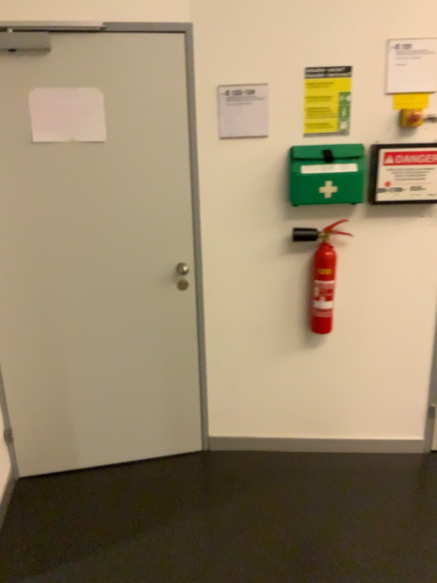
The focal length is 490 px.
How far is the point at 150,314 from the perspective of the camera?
2.40m

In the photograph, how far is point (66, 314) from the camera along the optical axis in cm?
234

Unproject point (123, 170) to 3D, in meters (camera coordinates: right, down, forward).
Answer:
(-0.42, -0.51, 2.20)

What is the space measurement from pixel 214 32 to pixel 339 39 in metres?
0.52

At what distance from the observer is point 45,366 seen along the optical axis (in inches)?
95.8

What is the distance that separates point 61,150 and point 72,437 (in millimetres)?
1422

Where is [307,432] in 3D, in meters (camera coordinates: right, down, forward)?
(0.47, 0.78, 2.58)

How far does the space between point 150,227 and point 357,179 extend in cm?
95

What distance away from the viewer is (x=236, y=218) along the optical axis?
2.29 meters

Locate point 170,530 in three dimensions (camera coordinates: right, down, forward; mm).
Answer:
(-197, 1032, 2064)

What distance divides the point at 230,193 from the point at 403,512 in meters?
1.61

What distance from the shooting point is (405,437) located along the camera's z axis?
8.33ft

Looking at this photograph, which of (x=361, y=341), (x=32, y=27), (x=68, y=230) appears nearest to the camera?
(x=32, y=27)

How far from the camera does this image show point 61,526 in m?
2.10

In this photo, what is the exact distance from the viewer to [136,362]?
97.0 inches

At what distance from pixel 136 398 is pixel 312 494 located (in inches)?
38.0

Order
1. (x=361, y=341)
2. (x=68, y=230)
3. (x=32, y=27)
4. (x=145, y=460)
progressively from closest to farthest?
(x=32, y=27) → (x=68, y=230) → (x=361, y=341) → (x=145, y=460)

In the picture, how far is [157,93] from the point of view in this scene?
2127 mm

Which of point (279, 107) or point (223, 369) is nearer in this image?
point (279, 107)

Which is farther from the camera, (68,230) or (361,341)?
(361,341)

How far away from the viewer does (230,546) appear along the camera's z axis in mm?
1980

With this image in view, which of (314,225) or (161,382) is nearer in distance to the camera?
(314,225)

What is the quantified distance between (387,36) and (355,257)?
93cm
